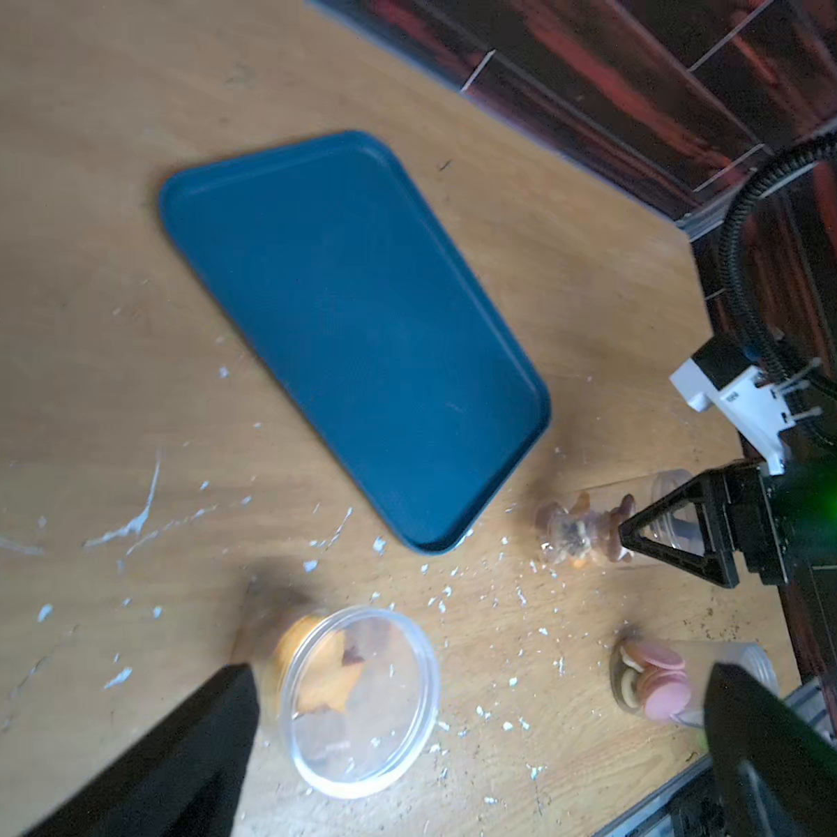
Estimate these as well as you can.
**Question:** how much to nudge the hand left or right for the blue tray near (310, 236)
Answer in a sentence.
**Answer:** Centering the tool tip on the blue tray near (310, 236) calls for a sideways translation of 130 mm left.

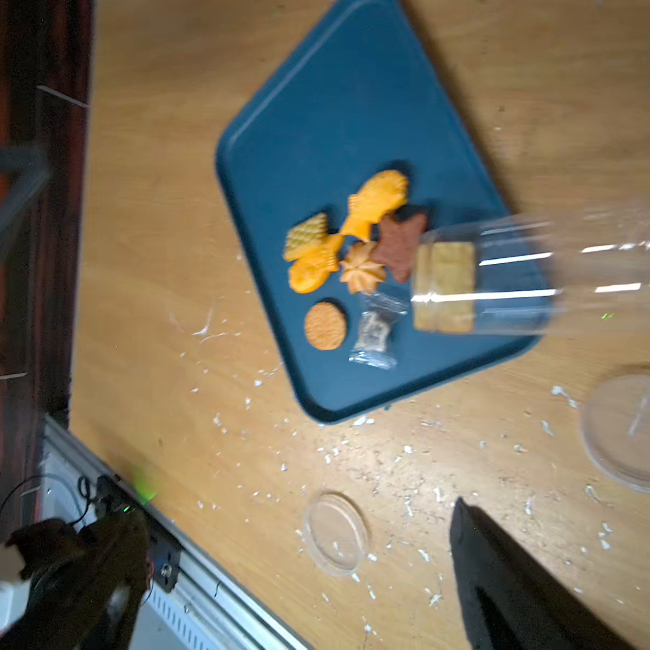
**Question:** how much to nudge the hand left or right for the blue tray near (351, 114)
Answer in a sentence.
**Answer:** Centering the tool tip on the blue tray near (351, 114) calls for a sideways translation of 46 mm right.

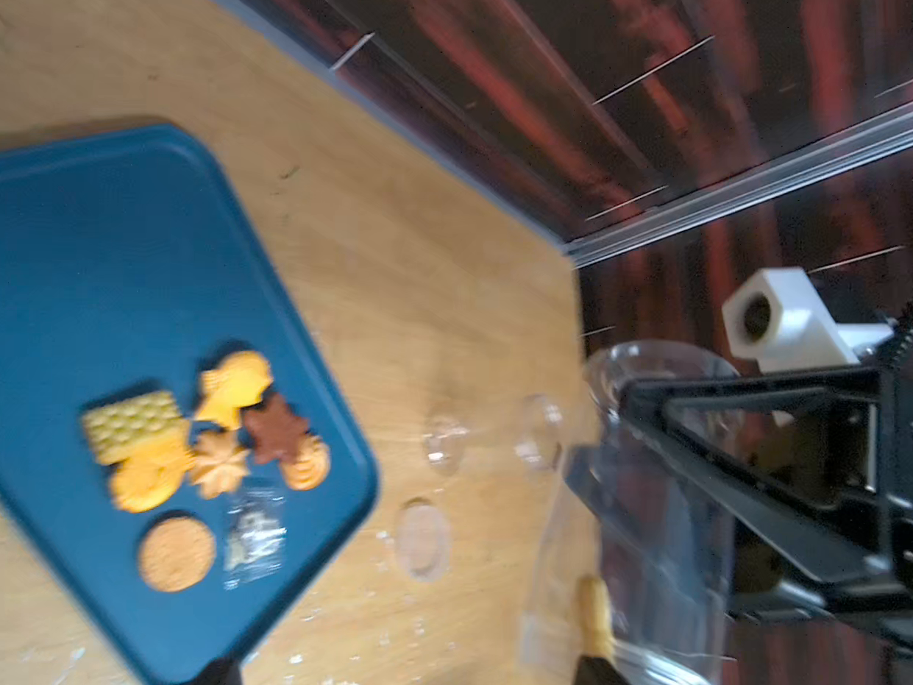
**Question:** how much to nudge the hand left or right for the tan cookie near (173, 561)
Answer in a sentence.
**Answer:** Centering the tool tip on the tan cookie near (173, 561) calls for a sideways translation of 139 mm left.

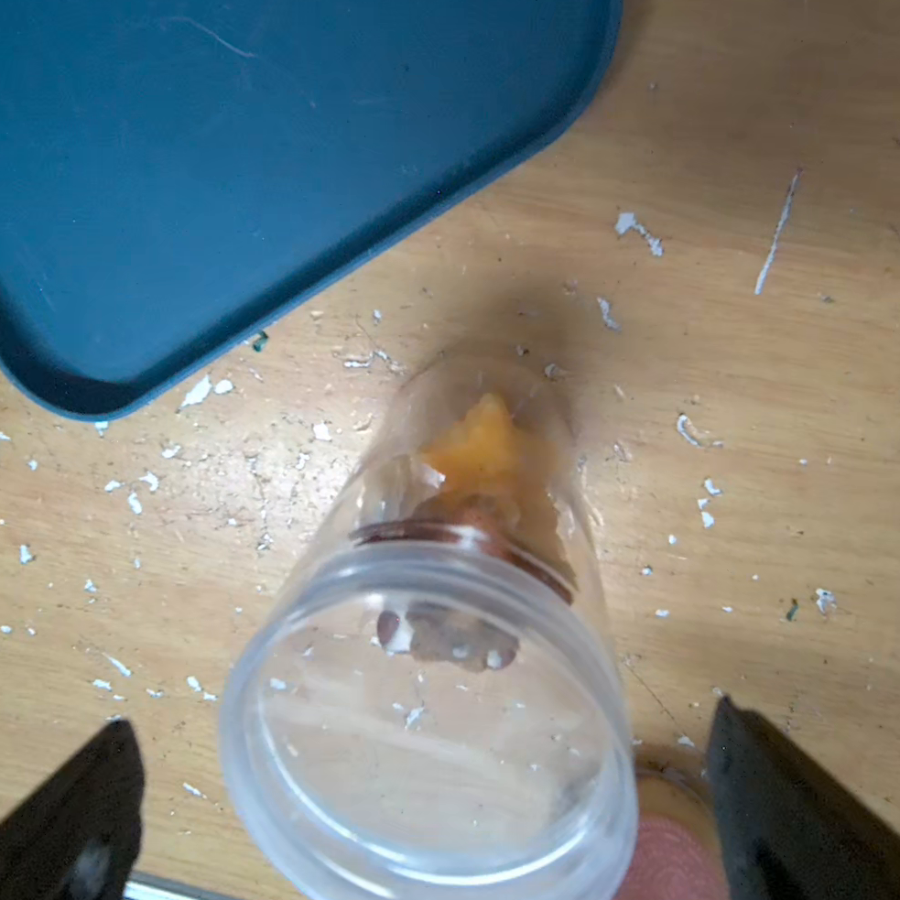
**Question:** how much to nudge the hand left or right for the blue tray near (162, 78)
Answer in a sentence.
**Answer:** Centering the tool tip on the blue tray near (162, 78) calls for a sideways translation of 79 mm left.

